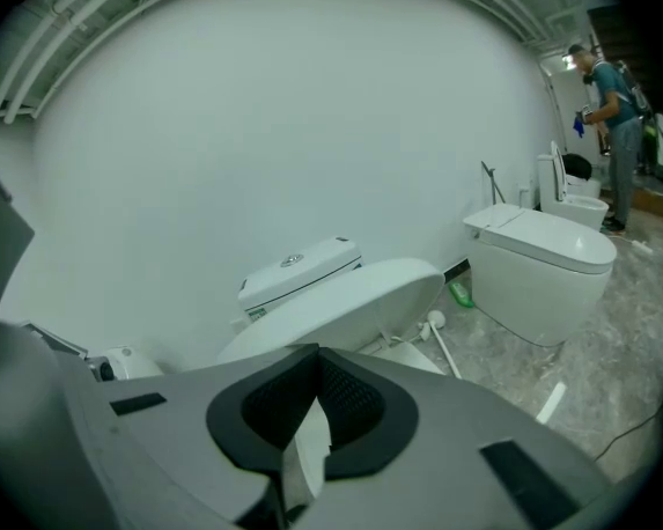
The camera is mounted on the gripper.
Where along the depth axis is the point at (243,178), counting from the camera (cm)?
63.5 cm.
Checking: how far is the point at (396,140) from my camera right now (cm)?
73.9 cm.
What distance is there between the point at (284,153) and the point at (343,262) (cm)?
55.9 cm.
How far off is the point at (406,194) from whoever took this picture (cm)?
84.1 cm.
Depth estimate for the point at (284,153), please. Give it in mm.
643 mm.
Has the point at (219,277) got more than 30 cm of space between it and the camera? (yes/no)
Yes.
